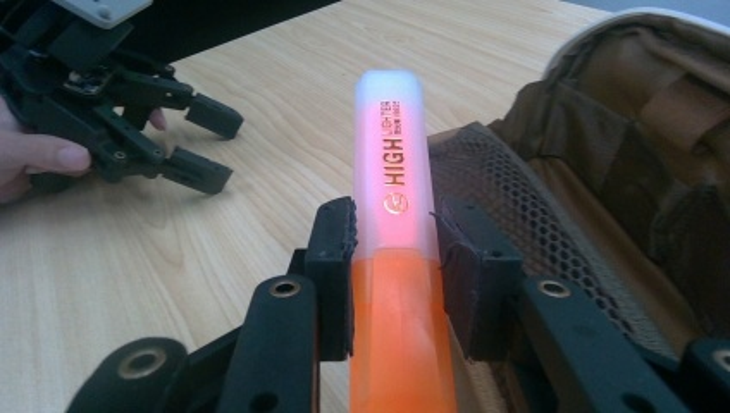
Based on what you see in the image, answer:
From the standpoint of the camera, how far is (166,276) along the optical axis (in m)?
0.223

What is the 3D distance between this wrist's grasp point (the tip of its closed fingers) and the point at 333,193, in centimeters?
14.9

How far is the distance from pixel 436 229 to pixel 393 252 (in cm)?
1.4

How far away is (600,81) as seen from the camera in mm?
185

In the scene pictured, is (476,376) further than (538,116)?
No

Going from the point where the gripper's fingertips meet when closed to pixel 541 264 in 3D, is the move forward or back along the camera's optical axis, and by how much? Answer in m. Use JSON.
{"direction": "forward", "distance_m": 0.026}

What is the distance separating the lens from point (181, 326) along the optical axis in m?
0.199

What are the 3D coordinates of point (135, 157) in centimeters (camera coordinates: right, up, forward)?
(-14.0, 3.1, 22.8)

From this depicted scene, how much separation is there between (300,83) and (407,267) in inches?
12.71

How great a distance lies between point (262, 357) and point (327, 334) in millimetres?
26

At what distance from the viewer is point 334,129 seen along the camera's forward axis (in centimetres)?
30.9

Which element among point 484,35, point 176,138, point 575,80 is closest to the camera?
point 575,80

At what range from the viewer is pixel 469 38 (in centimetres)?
40.4

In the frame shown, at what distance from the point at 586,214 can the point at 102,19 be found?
281 mm

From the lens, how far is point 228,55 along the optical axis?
43.3cm

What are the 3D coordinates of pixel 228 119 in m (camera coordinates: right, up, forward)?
(-0.109, 0.071, 0.300)

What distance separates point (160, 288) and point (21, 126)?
128 millimetres

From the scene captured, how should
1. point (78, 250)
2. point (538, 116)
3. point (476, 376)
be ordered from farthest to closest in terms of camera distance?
point (78, 250), point (538, 116), point (476, 376)

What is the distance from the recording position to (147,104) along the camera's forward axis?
27.8 centimetres

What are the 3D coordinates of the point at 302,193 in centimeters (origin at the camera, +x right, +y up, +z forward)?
(-4.3, 1.0, 26.0)

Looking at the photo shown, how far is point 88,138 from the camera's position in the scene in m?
0.212

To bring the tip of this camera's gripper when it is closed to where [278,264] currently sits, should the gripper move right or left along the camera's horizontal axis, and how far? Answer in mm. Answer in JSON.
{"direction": "left", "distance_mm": 59}

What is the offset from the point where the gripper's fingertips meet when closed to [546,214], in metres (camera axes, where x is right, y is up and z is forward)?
(0.064, 0.005, 0.036)

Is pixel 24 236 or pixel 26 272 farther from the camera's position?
pixel 24 236

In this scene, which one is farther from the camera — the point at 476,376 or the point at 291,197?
the point at 291,197

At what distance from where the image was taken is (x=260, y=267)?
0.220m

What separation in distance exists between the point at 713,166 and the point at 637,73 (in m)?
0.053
